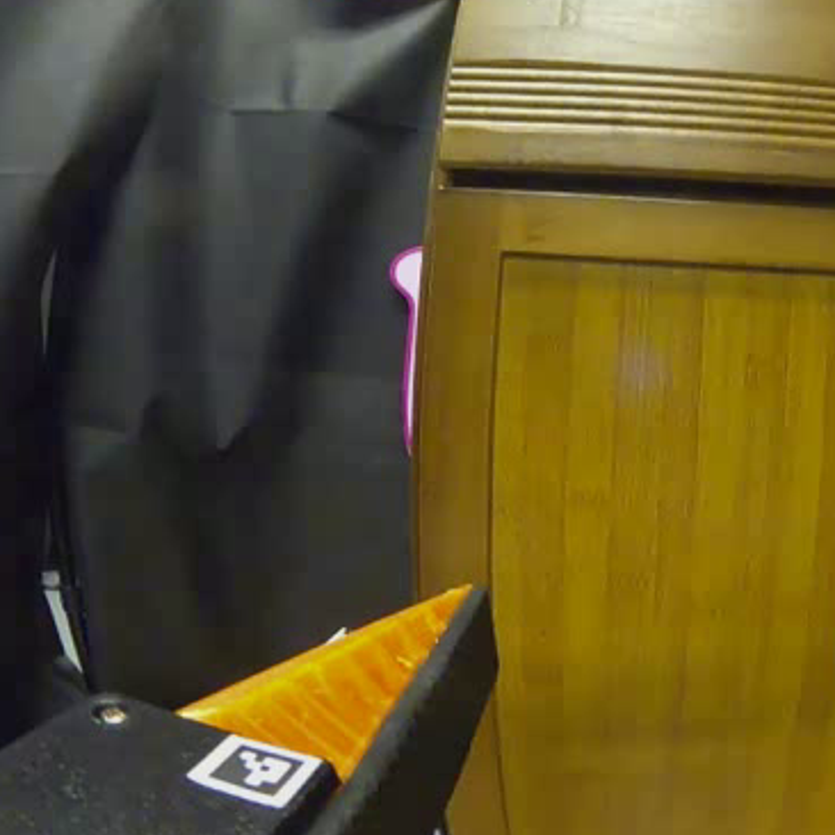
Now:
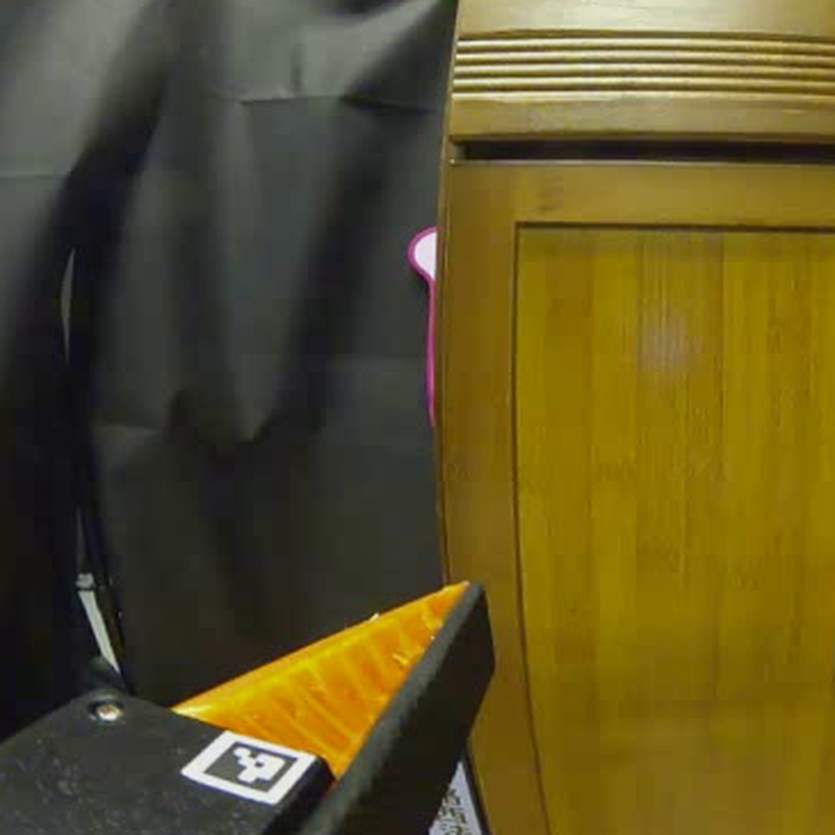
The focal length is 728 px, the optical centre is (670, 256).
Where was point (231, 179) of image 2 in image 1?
[217, 187]
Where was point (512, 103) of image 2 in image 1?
[503, 132]
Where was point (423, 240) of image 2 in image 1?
[407, 260]
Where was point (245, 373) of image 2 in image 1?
[222, 382]
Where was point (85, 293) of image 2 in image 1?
[67, 294]
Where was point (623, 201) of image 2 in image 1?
[609, 235]
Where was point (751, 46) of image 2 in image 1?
[742, 86]
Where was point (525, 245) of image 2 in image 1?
[509, 274]
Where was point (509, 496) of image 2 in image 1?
[483, 520]
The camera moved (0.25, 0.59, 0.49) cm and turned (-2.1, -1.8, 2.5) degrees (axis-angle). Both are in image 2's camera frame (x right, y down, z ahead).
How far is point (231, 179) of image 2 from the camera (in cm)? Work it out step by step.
Match in image 1: (217, 187)
Lens distortion: too large to triangulate
Depth by eye ≈ 61.3 cm
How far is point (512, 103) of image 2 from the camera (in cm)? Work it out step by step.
Match in image 1: (503, 132)
Lens distortion: too large to triangulate
Depth by eye ≈ 31.7 cm
